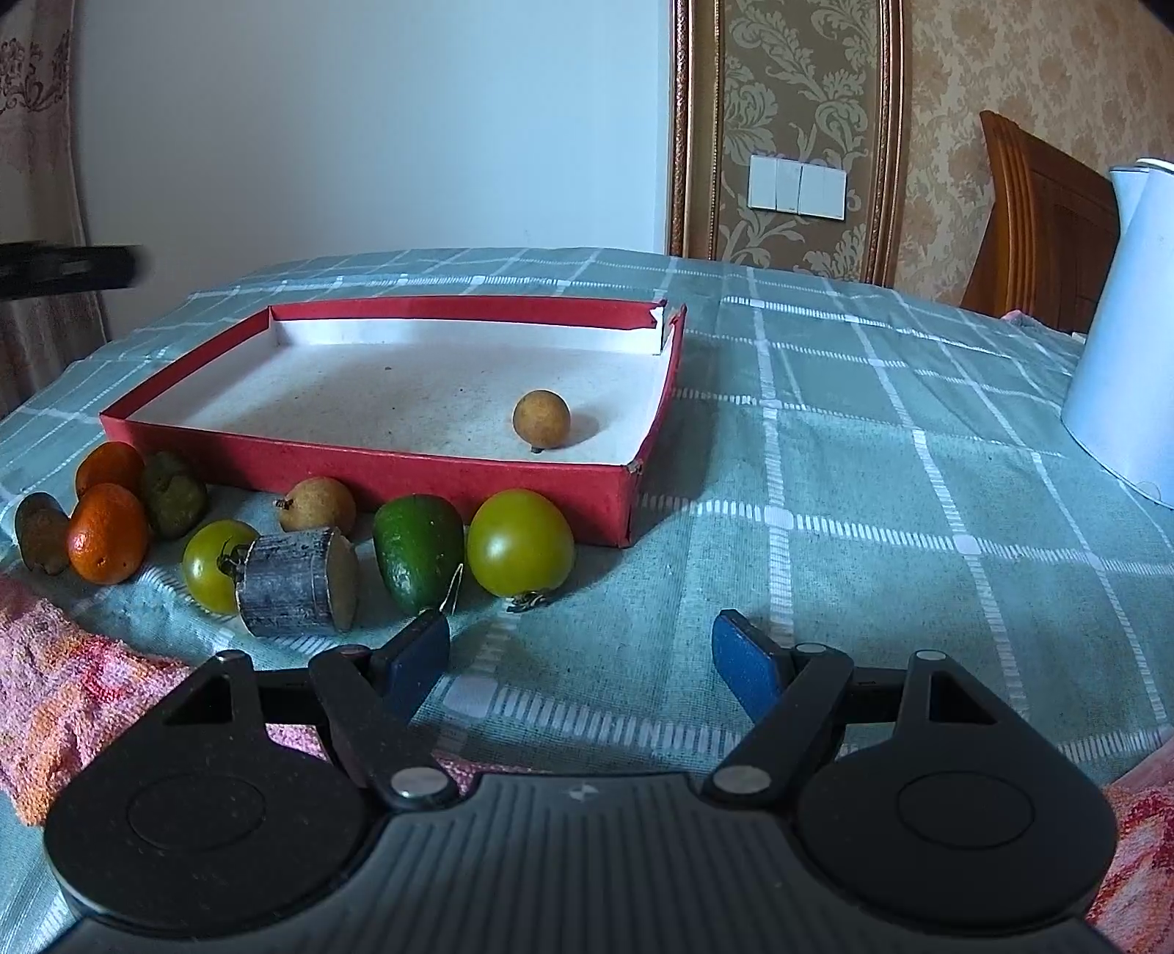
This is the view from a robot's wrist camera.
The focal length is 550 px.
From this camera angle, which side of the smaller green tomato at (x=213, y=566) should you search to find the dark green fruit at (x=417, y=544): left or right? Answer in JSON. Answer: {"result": "right"}
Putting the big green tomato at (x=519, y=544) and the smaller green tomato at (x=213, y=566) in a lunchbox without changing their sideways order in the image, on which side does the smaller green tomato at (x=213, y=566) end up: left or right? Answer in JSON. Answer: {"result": "left"}
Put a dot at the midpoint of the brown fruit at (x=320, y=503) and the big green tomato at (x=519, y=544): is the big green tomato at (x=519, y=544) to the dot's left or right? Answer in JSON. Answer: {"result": "right"}
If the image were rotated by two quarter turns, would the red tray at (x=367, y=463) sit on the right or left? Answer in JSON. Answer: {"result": "right"}
